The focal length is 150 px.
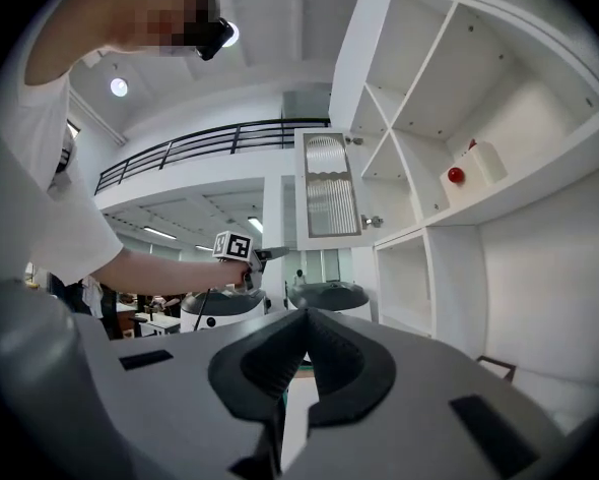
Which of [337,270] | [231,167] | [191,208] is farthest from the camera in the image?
[337,270]

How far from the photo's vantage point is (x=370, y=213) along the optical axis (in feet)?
1.943

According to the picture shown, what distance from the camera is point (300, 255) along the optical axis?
6.949 meters

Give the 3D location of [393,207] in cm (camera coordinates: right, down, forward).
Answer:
(41.3, -13.9, 59.7)

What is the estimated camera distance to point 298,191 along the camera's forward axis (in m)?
0.625

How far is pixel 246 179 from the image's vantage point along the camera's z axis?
186.3 cm

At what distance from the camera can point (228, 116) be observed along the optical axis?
2.619 meters

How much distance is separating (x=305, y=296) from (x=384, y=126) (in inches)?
42.08

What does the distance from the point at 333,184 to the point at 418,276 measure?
0.533m

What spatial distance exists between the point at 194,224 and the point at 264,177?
3319mm

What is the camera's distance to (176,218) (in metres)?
3.404

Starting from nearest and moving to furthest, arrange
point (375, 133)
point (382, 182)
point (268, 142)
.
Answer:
point (382, 182)
point (375, 133)
point (268, 142)

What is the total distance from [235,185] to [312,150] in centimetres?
168.7

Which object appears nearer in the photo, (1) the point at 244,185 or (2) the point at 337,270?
(1) the point at 244,185

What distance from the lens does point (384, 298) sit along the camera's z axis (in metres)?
0.511

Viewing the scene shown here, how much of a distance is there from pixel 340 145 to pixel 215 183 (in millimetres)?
1862

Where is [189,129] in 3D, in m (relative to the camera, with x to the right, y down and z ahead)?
(-2.522, -2.444, 2.565)

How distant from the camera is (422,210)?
0.979 feet

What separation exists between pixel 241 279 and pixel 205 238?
19.158ft

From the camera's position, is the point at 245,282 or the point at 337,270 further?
the point at 337,270

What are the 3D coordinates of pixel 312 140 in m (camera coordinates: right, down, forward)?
(0.060, -0.500, 0.685)

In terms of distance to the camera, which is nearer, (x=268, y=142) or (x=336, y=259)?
(x=268, y=142)

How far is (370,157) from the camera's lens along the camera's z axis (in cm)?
65.3
